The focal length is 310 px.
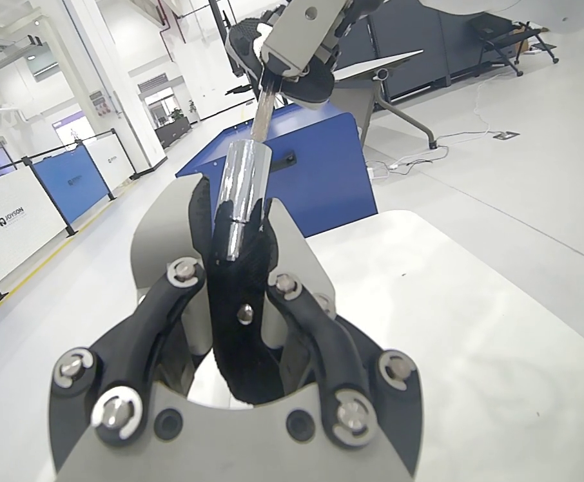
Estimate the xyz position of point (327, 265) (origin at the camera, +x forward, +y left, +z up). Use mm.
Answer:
(576, -61, -42)

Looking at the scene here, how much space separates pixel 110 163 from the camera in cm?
505.3

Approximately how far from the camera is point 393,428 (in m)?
0.069

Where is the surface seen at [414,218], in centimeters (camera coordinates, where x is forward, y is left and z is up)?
(61.8, -22.8, 4.3)

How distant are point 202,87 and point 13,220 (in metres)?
5.448

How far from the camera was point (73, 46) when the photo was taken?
13.705 ft

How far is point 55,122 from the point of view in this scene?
5314 millimetres

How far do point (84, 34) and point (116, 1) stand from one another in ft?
8.244

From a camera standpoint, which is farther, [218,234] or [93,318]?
[93,318]

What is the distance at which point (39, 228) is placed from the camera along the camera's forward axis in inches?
128.35

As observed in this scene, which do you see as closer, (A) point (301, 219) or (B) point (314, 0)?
(B) point (314, 0)

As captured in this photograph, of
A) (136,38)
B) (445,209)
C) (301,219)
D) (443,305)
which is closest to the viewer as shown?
(443,305)

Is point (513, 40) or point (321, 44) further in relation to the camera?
point (513, 40)

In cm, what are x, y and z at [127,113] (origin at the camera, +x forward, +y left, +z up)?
(528.6, 313.7, 243.4)

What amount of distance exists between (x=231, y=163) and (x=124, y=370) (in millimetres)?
87

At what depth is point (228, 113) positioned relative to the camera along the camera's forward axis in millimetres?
7148

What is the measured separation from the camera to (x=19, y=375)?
59.43 inches

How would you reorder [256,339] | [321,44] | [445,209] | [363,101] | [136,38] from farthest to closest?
[136,38]
[363,101]
[445,209]
[321,44]
[256,339]

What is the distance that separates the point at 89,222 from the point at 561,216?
4873mm

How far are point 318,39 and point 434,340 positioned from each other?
35.7 cm

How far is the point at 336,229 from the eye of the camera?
0.673 meters

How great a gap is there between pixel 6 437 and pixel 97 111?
19.071ft

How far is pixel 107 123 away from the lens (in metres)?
5.324
